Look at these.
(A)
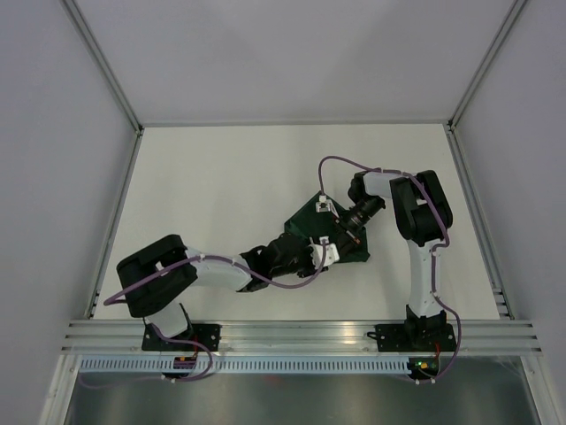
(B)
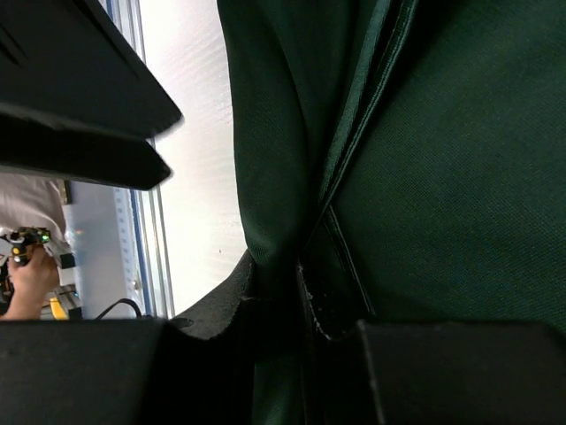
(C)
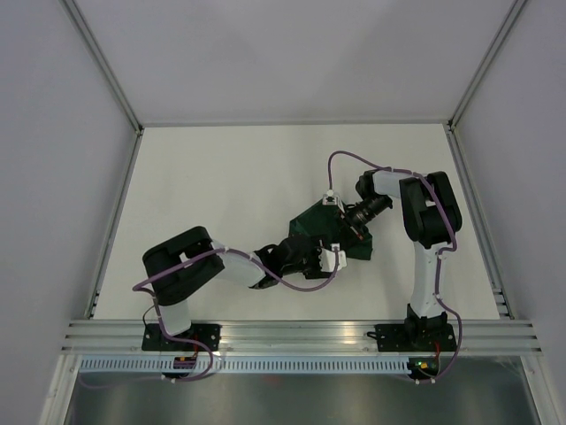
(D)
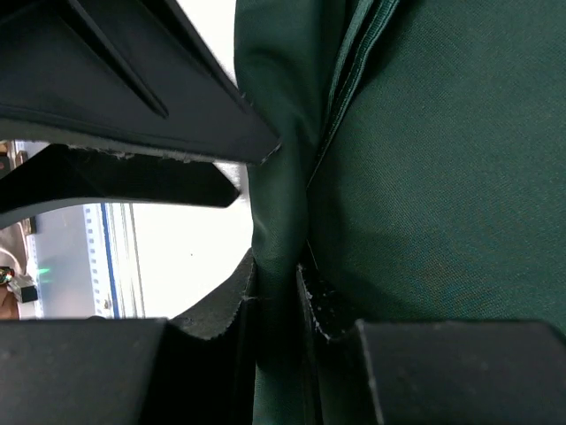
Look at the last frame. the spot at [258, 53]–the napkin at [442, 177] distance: 8 centimetres
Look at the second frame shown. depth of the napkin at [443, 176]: 10 centimetres
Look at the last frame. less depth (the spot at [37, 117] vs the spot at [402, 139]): The spot at [37, 117]
